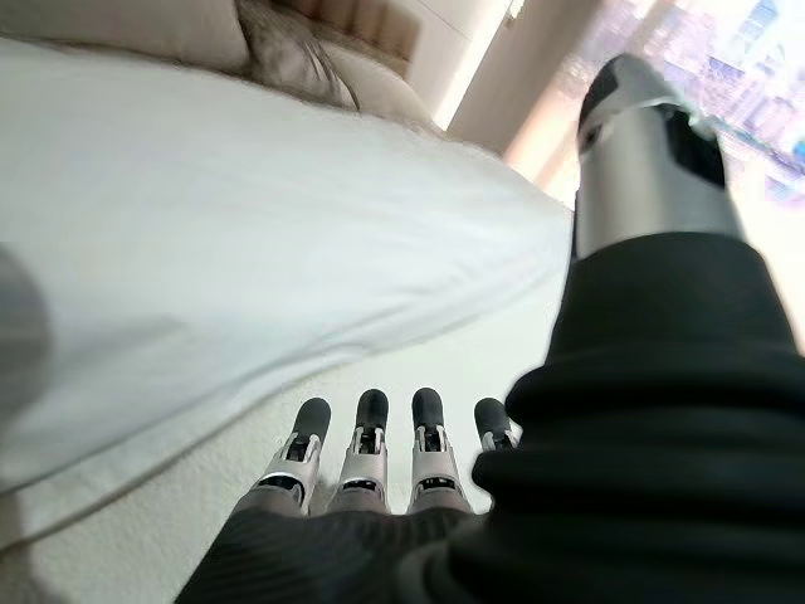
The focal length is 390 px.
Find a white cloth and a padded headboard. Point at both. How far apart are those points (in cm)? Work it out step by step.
White cloth: pixel (224, 239), depth ≈ 34.1 cm
Padded headboard: pixel (375, 28), depth ≈ 163.3 cm
Difference across the image ≈ 112.7 cm
Depth difference = 163.3 − 34.1 = 129.2 cm
Straight-line distance = √(difference across the image² + depth difference²) = √(112.7² + 129.2²) = 171.4 cm
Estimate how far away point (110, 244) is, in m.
0.298
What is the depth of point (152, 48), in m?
0.846
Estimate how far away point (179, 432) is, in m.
0.262
